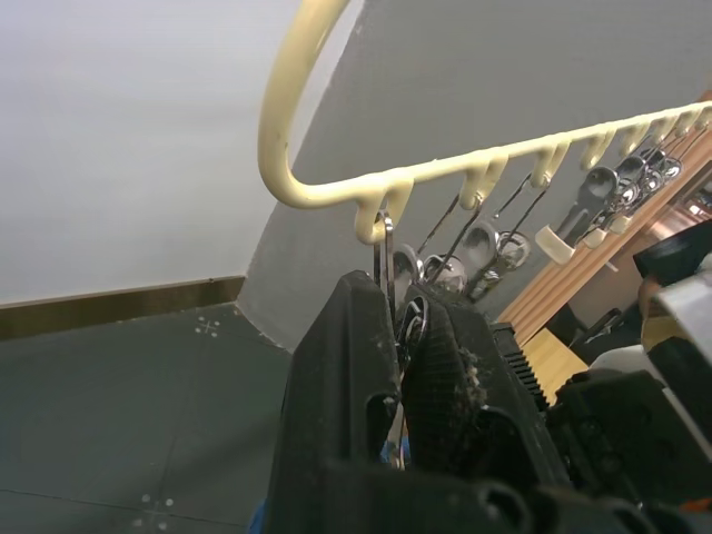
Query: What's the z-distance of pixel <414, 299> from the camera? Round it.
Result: about 9 cm
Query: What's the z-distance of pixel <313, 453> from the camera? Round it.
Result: about 6 cm
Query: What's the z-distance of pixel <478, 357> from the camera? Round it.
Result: about 7 cm
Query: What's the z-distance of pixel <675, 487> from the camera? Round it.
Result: about 12 cm
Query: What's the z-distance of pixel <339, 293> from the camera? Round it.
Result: about 8 cm
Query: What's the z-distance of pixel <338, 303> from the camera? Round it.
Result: about 8 cm
